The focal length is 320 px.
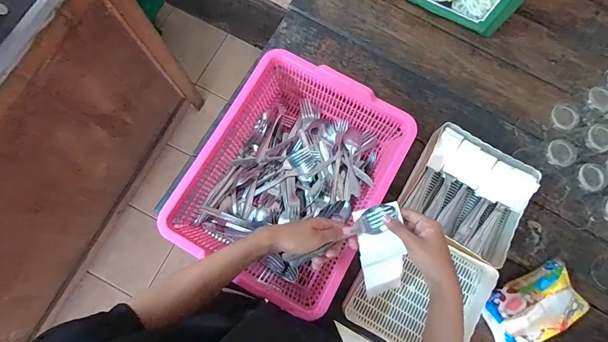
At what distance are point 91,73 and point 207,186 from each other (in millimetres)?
486

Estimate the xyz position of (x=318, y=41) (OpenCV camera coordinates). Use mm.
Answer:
(34, -296, 727)

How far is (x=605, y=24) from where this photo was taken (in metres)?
0.742

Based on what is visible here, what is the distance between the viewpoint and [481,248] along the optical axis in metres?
0.619

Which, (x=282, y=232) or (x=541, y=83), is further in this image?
(x=541, y=83)

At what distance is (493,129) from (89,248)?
4.267 feet

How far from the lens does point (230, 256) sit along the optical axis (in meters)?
0.411

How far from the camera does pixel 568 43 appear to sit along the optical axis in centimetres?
74.4

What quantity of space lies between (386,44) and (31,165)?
886 mm

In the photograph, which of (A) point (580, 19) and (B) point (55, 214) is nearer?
(A) point (580, 19)

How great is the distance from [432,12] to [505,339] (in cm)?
70.3

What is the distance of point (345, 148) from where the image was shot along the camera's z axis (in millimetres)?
635

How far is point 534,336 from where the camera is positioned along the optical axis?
1.841ft

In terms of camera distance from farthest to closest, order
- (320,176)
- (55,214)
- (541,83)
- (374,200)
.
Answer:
1. (55,214)
2. (541,83)
3. (320,176)
4. (374,200)

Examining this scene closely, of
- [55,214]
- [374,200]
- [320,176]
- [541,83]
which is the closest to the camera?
[374,200]

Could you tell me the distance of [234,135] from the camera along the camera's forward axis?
1.954ft

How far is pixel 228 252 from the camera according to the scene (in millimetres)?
414

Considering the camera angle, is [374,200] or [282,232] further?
[374,200]

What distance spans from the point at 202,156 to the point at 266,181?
0.447 ft

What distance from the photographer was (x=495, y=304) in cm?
58.3

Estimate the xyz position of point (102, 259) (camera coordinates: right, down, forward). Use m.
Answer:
(-0.779, 0.342, 1.233)

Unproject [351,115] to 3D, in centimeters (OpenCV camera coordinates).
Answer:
(9.4, -10.9, 62.7)

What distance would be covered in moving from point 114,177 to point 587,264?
50.76 inches
